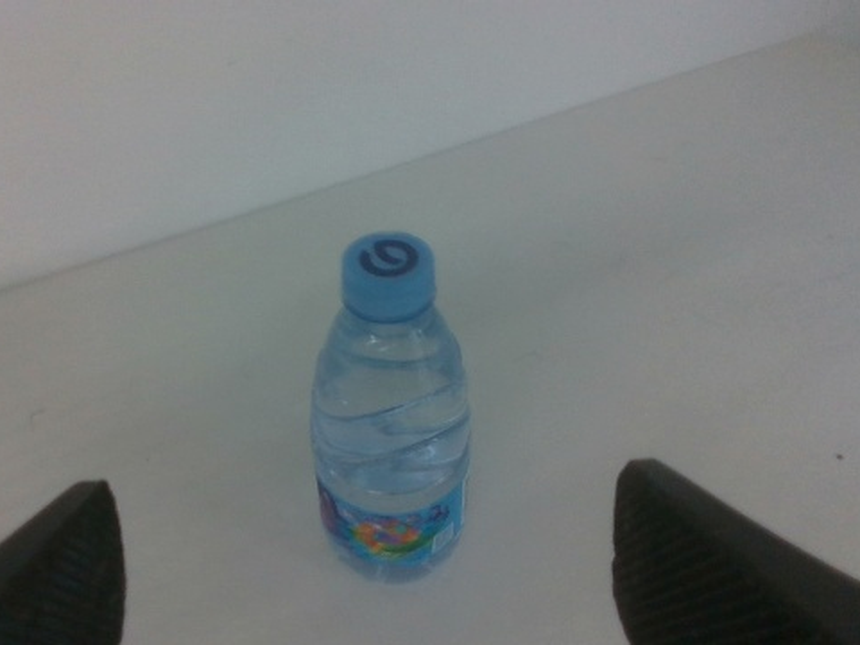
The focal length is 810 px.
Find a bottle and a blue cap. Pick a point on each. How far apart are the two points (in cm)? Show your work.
Bottle: at (387, 396), depth ≈ 29.8 cm
Blue cap: at (387, 260), depth ≈ 27.5 cm
Gap in the image plane ≈ 4.8 cm
Depth gap = 29.8 - 27.5 = 2.3 cm
Distance = √(gap in the image plane² + depth gap²) = √(4.8² + 2.3²) = 5.3 cm
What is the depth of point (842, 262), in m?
0.50
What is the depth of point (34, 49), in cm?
46.2
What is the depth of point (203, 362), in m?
0.48
